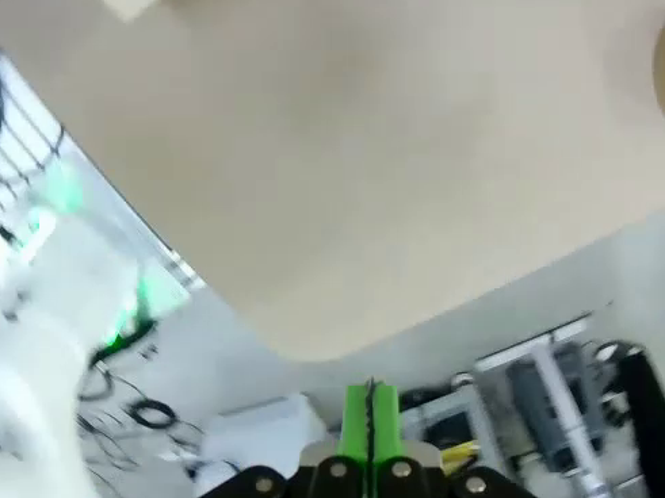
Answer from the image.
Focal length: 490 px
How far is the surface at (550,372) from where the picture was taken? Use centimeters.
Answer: 167.9 centimeters
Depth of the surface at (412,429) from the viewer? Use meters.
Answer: 1.816 meters
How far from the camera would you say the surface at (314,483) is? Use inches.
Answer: 3.8 inches
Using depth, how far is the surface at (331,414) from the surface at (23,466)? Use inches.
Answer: 70.4 inches
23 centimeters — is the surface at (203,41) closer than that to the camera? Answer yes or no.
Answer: no
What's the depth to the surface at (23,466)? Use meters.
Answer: 0.300 meters
